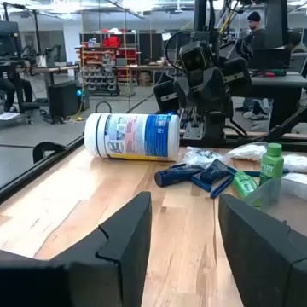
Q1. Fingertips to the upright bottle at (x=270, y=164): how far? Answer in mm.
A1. about 282 mm

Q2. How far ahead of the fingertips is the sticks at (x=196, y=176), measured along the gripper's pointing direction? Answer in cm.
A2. about 29.1 cm

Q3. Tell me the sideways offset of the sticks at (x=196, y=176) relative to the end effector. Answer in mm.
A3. right by 44 mm

